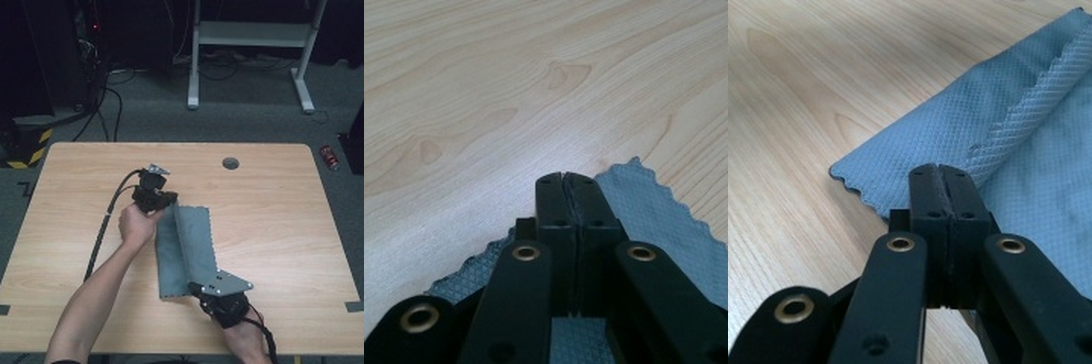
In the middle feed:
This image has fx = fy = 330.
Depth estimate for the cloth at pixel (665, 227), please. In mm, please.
approx. 180 mm
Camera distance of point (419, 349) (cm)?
approx. 5.2 cm
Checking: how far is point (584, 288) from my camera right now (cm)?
approx. 8.4 cm
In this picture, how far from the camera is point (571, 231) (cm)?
approx. 8.3 cm
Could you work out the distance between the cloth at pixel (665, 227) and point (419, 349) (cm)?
approx. 15.3 cm
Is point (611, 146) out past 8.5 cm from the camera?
yes
